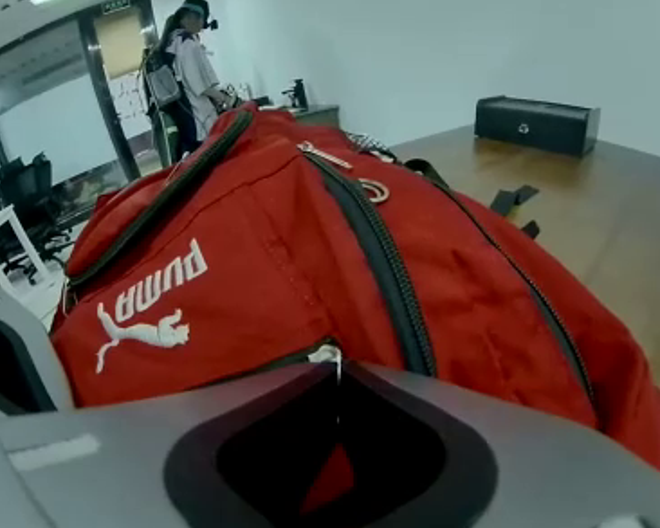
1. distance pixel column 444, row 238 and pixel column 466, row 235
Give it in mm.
About 15 mm
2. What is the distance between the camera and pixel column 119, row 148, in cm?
About 294.5 cm
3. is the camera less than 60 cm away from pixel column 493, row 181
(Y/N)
Y
